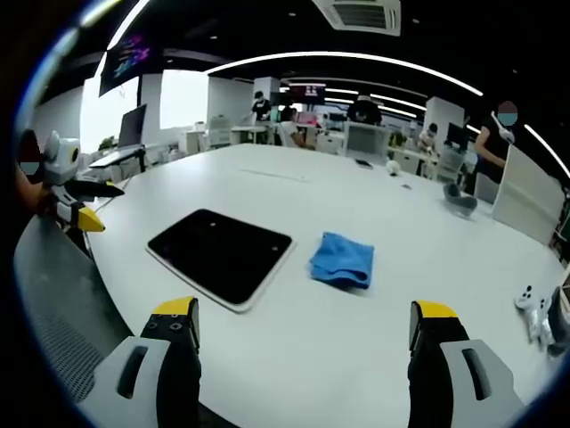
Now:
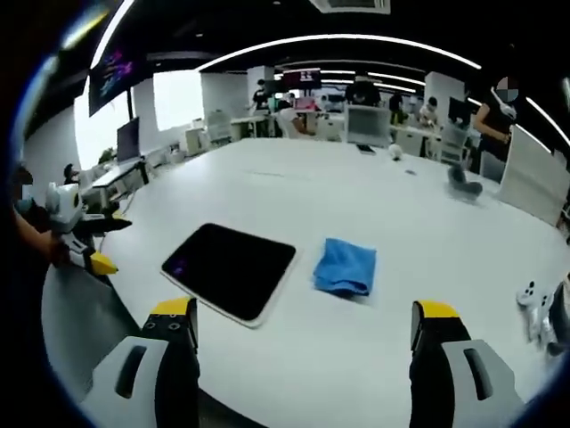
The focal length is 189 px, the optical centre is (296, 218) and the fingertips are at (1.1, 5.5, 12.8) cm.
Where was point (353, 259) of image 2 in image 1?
[351, 251]
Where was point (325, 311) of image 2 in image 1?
[321, 301]
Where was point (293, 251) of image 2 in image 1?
[289, 241]
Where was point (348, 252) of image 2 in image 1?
[346, 245]
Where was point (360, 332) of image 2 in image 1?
[358, 324]
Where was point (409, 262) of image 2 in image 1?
[405, 262]
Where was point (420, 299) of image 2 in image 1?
[418, 299]
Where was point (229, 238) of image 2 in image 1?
[223, 224]
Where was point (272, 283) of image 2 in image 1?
[265, 268]
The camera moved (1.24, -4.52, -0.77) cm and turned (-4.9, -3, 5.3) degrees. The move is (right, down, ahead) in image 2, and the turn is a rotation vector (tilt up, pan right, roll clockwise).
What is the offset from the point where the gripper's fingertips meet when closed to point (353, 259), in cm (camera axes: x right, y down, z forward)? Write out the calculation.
In image 1: (351, 251)
Lens distortion: small
Without the rotation = (351, 251) rotated by (4.9, 3, -5.3) degrees = (363, 229)
Shift in y = 229 - 259 = -30 px
Pixels from centre = 229 - 218 = 11 px
Depth = (focal length · move down - pixels from centre · move ahead) / shift = (189 · (-4.52) - 11 · (-0.77)) / (-30) = (-854.28 - (-8.47)) / (-30) = -845.81 / (-30) = 28.2 cm
Right of the camera ≈ 8.9 cm
Down from the camera ≈ 6.4 cm
From the fingertips = (right, down, depth) - fingertips = (8.9, 6.4, 28.2) - (1.1, 5.5, 12.8) = (7.8, 0.9, 15.4) cm
Would closing now pinch that exact spot? no
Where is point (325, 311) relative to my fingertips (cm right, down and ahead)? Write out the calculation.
In image 1: (321, 301)
Lens distortion: too large to triangulate
Depth ≈ 23.1 cm
Right of the camera ≈ 3.9 cm
Down from the camera ≈ 12.6 cm
From the fingertips = (right, down, depth) - fingertips = (3.9, 12.6, 23.1) - (1.1, 5.5, 12.8) = (2.8, 7.1, 10.3) cm
Would closing now pinch that exact spot? no
